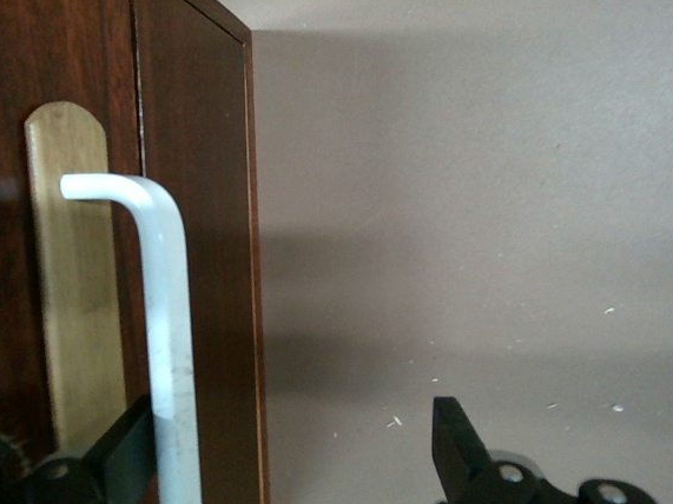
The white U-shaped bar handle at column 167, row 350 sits 6.3 cm from the gripper's fingertips.
